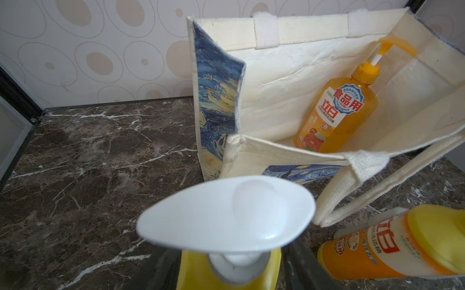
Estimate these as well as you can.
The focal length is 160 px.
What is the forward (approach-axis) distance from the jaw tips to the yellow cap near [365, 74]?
23.5 cm.
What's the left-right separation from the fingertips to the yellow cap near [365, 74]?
Right 23.0 cm.
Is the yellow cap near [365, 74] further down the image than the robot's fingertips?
No.
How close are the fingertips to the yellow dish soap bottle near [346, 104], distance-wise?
31.6 cm.
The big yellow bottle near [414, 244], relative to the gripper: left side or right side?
Right.
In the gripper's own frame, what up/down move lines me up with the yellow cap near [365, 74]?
Up 6.4 cm.
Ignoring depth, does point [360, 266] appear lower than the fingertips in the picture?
Yes.
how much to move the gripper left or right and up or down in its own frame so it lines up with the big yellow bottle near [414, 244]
Right 17.3 cm, down 5.9 cm.
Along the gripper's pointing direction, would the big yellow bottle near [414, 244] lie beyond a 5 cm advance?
No.
